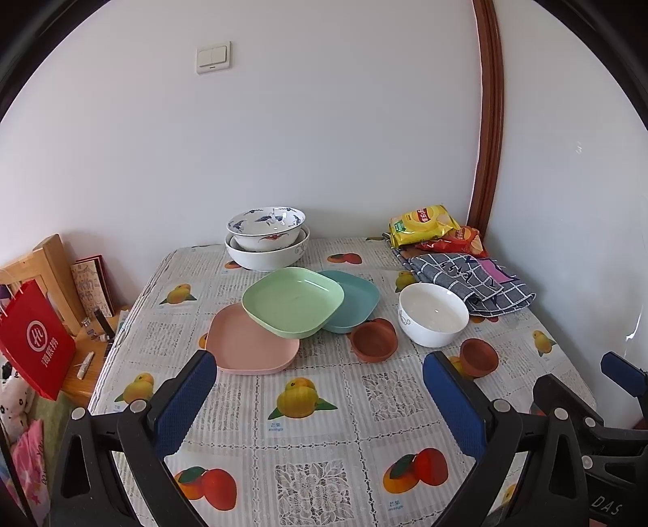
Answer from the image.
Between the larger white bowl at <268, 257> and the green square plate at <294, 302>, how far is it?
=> 5.0 in
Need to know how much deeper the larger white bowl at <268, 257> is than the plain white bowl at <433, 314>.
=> 3.2 in
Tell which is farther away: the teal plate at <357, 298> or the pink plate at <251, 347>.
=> the teal plate
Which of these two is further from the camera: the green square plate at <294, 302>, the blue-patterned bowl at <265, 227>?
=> the blue-patterned bowl
